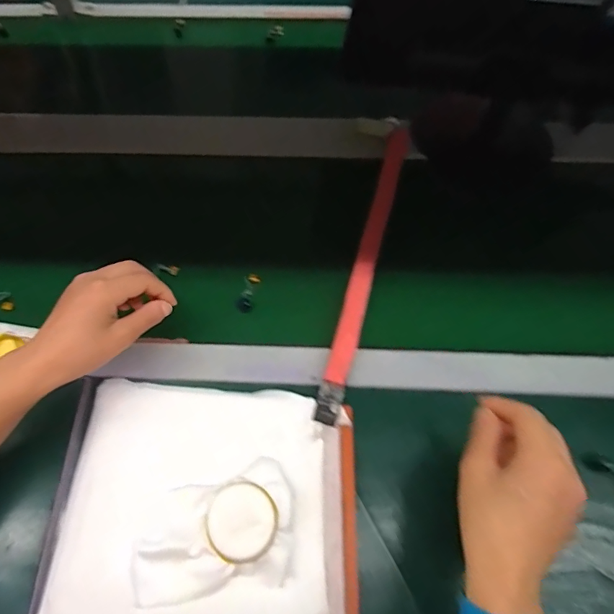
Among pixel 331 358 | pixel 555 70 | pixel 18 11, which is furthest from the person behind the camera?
pixel 18 11

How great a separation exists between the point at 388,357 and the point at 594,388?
0.204 m

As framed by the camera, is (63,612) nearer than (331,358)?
Yes

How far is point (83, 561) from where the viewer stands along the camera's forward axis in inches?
13.96

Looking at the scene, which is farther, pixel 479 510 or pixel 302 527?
pixel 302 527

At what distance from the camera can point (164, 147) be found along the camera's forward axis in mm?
636

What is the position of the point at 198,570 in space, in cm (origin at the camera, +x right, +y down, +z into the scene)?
(-8.9, 20.9, 34.9)

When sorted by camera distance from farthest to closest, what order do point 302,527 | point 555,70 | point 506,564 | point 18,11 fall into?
point 18,11, point 555,70, point 302,527, point 506,564

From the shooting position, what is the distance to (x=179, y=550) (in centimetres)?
35.5

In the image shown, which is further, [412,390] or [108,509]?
[412,390]

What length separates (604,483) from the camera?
0.443m

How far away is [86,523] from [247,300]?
0.894 ft

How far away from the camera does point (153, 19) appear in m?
0.820

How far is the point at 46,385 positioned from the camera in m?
0.339

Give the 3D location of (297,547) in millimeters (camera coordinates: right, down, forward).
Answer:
(-12, 201, 379)

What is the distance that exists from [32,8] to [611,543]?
3.989 ft

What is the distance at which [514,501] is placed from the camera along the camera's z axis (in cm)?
32.5

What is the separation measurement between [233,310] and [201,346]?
0.199 feet

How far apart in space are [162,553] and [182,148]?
1.732ft

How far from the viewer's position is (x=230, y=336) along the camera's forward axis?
482 millimetres

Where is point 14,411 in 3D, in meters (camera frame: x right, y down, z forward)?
(-0.238, 0.085, 0.331)

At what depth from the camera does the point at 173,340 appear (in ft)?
1.549

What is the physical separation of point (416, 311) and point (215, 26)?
0.706 metres
